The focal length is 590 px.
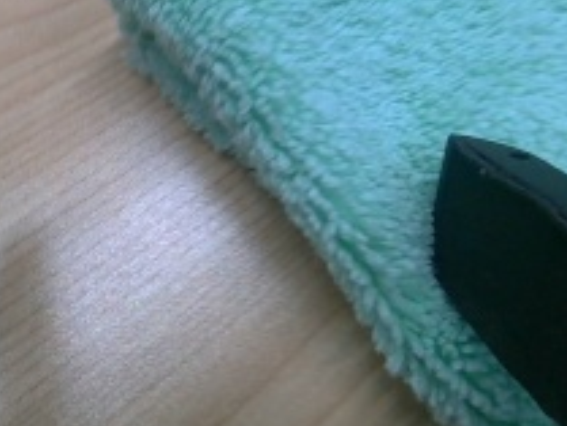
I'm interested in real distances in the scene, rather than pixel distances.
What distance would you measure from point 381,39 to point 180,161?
1.75 inches

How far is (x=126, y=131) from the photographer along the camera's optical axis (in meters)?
0.118

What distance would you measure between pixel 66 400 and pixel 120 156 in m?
0.048

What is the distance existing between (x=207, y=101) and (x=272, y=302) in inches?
1.54

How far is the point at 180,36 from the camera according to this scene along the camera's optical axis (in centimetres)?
9.9

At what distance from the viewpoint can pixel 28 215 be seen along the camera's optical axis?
0.359ft

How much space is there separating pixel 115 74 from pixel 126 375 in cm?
6.3

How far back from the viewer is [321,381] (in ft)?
0.358

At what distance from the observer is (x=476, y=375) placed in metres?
0.091

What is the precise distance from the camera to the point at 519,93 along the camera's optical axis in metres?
0.111

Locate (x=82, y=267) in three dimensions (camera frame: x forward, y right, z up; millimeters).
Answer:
(108, -38, -10)

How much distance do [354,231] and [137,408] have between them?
0.158ft

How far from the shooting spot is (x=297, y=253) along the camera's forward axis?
0.381ft

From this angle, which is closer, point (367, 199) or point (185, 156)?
point (367, 199)

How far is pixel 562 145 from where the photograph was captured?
10.9 centimetres

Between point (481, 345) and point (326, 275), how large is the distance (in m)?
0.031

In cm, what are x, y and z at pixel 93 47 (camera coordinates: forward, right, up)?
(12.4, -4.2, 3.7)

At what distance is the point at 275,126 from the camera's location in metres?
0.097

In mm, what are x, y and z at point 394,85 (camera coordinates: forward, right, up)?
(106, 19, 22)
